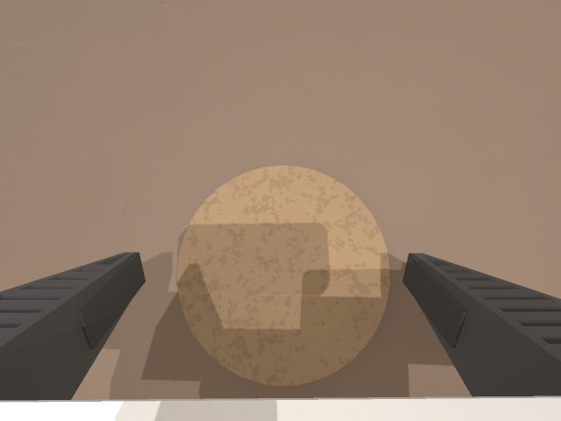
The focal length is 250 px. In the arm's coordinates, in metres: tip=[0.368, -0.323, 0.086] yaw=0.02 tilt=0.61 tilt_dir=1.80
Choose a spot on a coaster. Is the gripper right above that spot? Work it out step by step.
Coaster: pixel (283, 275)
Going straight down, the gripper lands at: (283, 266)
Offset right in the picture ≈ 0.000 m
Offset up in the picture ≈ -0.004 m
Picture right, in the arm's axes = (cos(yaw), sin(yaw)) = (cos(0.02), sin(0.02)) = (1.000, 0.020)
Picture up, in the arm's axes = (-sin(yaw), cos(yaw)) = (-0.020, 1.000)
Move = offset right × picture right + offset up × picture up = 0.000 × (1.000, 0.020) + (-0.004) × (-0.020, 1.000) = (0.000, -0.004) m
Target = tip + move = (0.368, -0.323) + (0.000, -0.004) = (0.368, -0.327) m
Length of the move = √(0.000² + (-0.004)²) = 0.004 m
Lined up (within 0.02 m)? 0.004 < 0.02, so yes
